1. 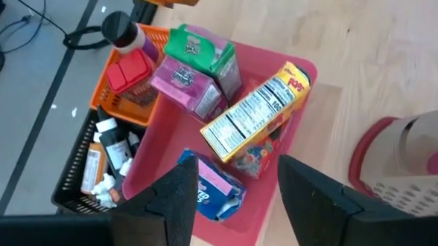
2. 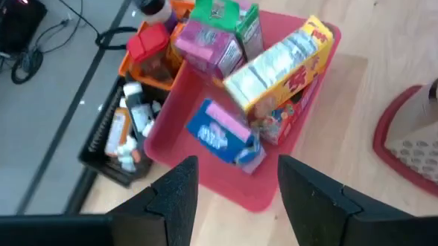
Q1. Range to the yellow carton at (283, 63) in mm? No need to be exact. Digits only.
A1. 248

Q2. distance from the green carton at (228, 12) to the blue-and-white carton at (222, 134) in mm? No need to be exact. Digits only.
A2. 148

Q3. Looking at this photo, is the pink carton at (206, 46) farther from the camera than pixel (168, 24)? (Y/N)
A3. N

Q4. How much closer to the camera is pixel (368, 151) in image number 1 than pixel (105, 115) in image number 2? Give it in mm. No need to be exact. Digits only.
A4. 75

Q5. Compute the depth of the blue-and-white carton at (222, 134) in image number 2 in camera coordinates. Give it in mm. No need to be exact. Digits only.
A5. 249

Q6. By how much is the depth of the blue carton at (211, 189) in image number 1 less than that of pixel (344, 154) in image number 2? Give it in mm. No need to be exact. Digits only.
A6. 80

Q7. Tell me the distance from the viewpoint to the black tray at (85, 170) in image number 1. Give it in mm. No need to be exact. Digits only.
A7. 366

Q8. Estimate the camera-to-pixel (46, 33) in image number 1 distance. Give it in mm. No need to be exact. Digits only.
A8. 1621

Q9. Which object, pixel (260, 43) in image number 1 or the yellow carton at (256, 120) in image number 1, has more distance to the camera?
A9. pixel (260, 43) in image number 1

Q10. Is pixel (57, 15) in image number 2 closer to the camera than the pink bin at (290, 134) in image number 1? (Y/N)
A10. N

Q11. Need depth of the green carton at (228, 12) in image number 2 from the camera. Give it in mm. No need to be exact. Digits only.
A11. 286

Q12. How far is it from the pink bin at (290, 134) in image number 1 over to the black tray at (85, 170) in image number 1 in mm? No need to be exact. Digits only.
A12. 306

